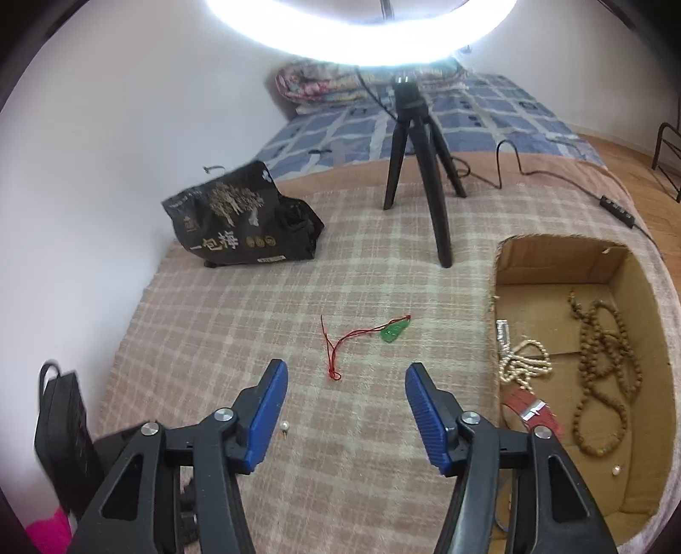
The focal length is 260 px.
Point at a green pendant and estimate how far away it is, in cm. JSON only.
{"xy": [391, 331], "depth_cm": 25.2}
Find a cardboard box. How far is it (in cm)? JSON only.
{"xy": [537, 268], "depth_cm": 20.3}
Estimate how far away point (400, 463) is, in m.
0.179
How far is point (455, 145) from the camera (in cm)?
44.0
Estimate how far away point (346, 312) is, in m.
0.281
